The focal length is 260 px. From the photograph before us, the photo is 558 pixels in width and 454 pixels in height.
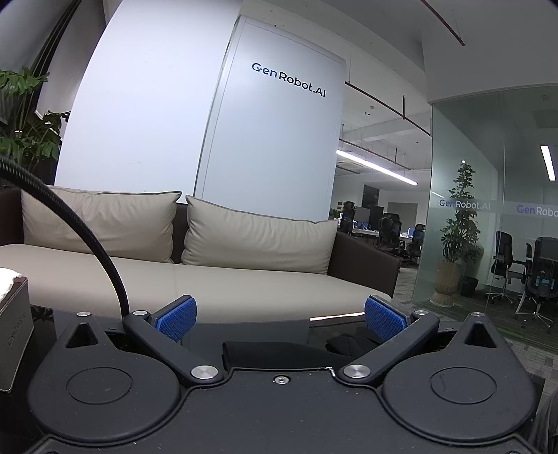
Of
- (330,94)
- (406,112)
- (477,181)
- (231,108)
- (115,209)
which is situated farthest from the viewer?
(406,112)

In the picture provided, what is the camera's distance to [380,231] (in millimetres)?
4352

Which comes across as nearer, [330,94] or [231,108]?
[231,108]

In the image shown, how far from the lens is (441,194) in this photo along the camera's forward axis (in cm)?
240.3

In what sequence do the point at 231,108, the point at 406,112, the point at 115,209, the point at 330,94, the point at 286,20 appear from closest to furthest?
the point at 115,209 < the point at 231,108 < the point at 330,94 < the point at 286,20 < the point at 406,112

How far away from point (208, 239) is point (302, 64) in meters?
1.456

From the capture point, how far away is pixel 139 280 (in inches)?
32.57

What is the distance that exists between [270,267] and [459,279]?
2.232 meters

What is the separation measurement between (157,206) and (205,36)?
121.2 cm

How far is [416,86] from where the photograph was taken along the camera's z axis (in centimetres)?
283.9

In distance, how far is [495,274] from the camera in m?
2.116

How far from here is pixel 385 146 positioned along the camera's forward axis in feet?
17.803

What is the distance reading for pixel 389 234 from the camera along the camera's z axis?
4228 millimetres

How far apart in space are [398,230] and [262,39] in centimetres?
371.7

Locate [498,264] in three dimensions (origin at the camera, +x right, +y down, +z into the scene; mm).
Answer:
(2274, 347, 2062)

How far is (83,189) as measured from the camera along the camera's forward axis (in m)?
1.173

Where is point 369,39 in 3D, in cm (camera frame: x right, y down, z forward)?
(98.1, -222.6, 229.8)

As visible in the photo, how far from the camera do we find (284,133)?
1.702 m

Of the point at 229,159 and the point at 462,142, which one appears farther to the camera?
the point at 462,142

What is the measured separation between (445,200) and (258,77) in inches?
86.26

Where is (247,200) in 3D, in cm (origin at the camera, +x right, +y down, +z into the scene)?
(-24.1, -19.6, 165.4)

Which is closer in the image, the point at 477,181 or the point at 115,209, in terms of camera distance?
the point at 115,209

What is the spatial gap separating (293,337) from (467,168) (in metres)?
2.724
